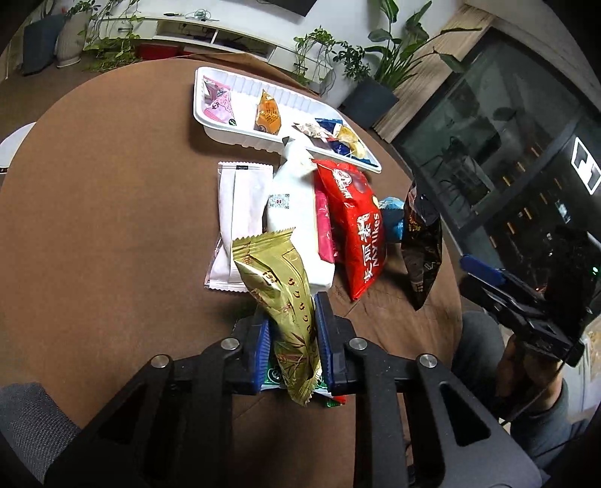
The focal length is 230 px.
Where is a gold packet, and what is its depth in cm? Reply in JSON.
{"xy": [268, 261], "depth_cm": 9.9}
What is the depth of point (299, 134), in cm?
33.1
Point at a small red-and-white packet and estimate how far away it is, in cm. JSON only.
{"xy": [351, 199], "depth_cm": 19.0}
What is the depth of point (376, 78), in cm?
176.3
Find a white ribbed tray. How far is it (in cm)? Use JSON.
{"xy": [297, 107], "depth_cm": 38.7}
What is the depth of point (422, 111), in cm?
215.5
